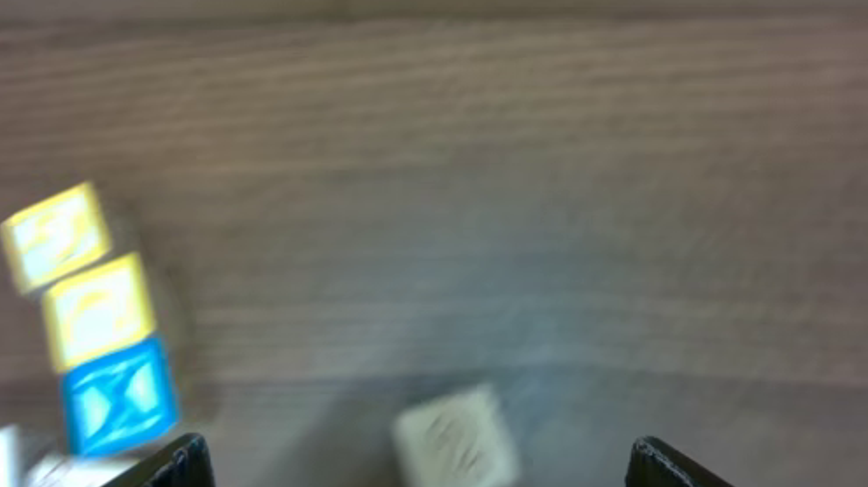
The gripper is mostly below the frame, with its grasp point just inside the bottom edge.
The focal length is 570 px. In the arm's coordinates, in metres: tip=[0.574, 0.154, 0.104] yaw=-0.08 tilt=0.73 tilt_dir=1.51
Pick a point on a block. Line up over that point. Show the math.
Block: pixel (453, 444)
Where the gripper would land: (420, 454)
Gap right in the picture ≈ 0.010 m
Gap up in the picture ≈ 0.003 m
Picture right, in the arm's axes = (cos(yaw), sin(yaw)) = (cos(-0.08), sin(-0.08)) = (0.997, -0.080)
Picture up, in the arm's axes = (-sin(yaw), cos(yaw)) = (0.080, 0.997)
Move = gap right · picture right + gap up · picture up = 0.010 · (0.997, -0.080) + 0.003 · (0.080, 0.997) = (0.010, 0.002) m
Target = tip + move = (0.574, 0.154) + (0.010, 0.002) = (0.584, 0.156) m
Distance to move = √(0.010² + 0.002²) = 0.010 m
Lined up before moving (within 0.02 m)? 0.010 < 0.02, so yes
